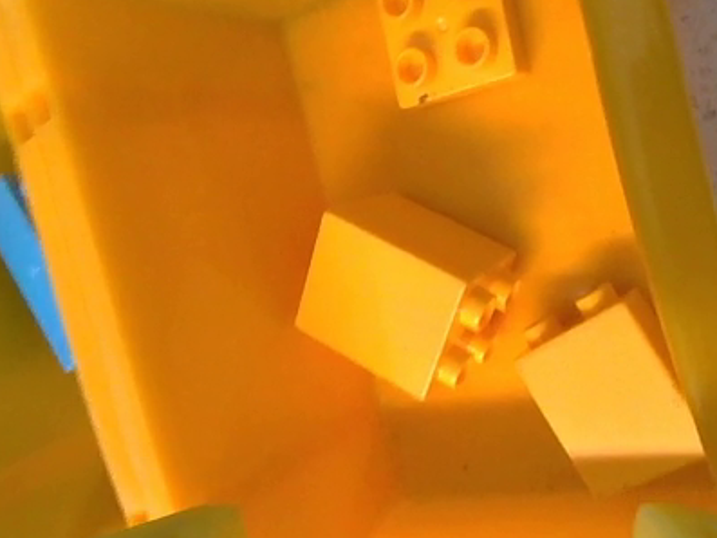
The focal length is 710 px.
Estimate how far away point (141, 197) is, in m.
0.149
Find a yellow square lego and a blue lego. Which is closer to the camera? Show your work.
Yellow square lego: at (446, 8), depth ≈ 16.5 cm
Blue lego: at (4, 215), depth ≈ 22.3 cm
Compare the depths: 16.5 < 22.3
Closer: yellow square lego
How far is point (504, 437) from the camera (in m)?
0.189
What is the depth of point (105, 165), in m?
0.143
